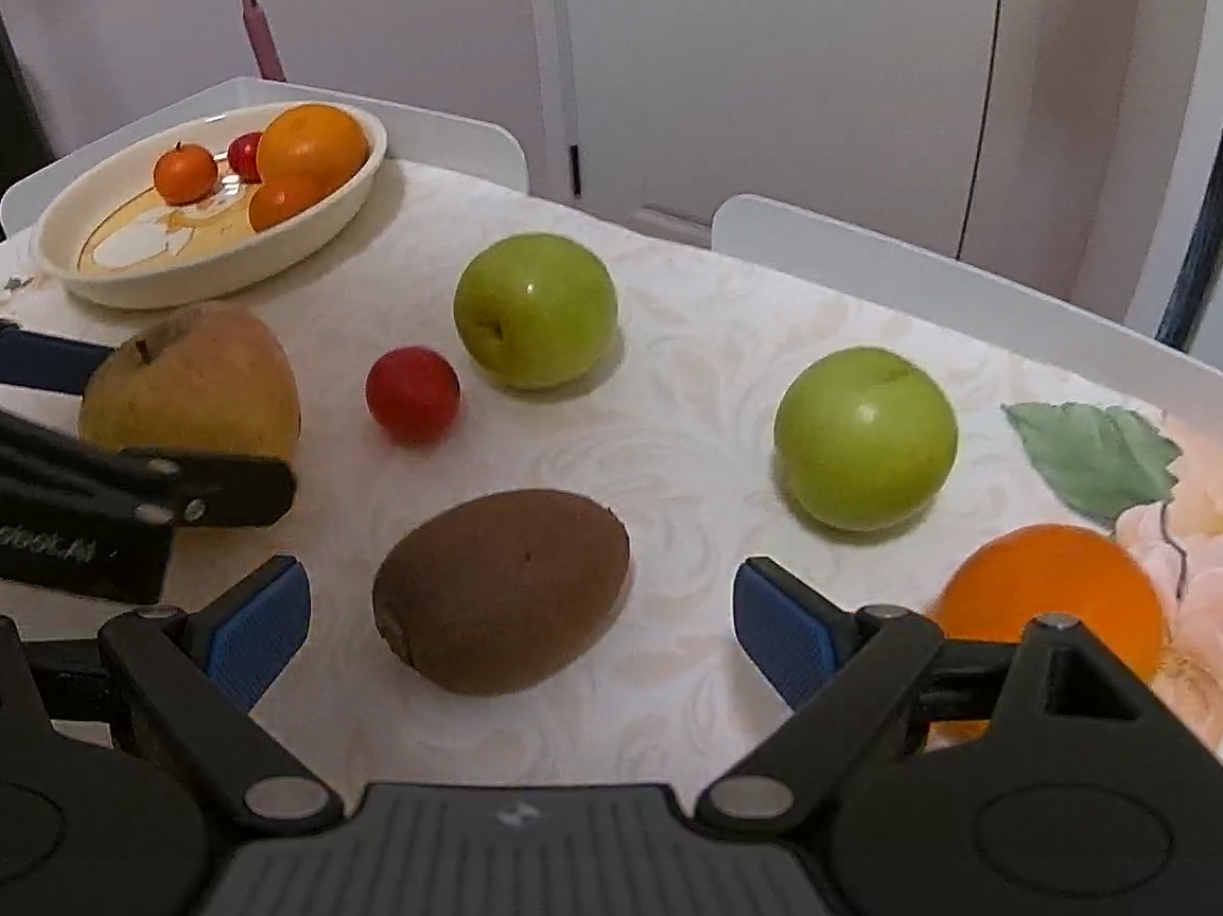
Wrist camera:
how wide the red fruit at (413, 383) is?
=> 3.1 centimetres
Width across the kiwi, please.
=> 6.4 centimetres
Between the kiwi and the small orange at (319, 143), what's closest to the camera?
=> the kiwi
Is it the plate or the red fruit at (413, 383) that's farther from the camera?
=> the plate
